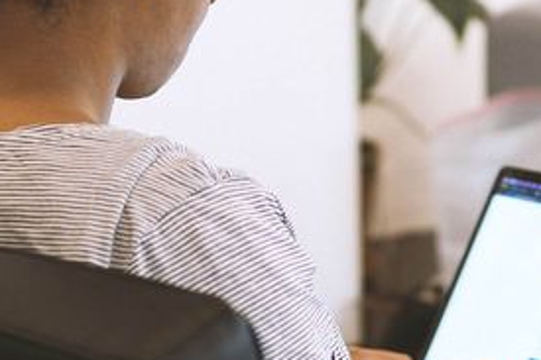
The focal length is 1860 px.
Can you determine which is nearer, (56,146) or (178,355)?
(178,355)

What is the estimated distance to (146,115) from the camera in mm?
3076

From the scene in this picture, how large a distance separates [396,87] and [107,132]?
3.05 meters

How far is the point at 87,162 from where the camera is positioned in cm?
123

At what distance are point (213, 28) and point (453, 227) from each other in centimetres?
63

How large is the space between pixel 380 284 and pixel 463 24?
25.2 inches

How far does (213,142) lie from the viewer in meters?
3.20

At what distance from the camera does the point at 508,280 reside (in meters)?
1.82

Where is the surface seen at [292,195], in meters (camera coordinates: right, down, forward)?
(0.04, 0.03, 3.34)

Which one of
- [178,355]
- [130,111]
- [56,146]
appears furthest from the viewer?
[130,111]

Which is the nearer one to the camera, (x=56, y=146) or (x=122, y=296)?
(x=122, y=296)

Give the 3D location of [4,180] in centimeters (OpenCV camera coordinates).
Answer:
(-18, 0, 126)

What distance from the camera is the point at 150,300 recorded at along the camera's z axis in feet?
3.38

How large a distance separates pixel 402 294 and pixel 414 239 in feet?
0.87

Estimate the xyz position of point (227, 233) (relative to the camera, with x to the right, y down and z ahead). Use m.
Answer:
(-0.03, 0.03, 1.19)

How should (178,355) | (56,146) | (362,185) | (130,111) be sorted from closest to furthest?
1. (178,355)
2. (56,146)
3. (130,111)
4. (362,185)

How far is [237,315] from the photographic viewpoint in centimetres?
103

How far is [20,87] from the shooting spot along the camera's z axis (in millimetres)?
1327

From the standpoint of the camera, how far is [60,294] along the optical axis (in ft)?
3.50

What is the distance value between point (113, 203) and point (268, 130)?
2.09 metres

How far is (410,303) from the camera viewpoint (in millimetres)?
3258

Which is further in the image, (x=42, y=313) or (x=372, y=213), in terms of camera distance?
(x=372, y=213)
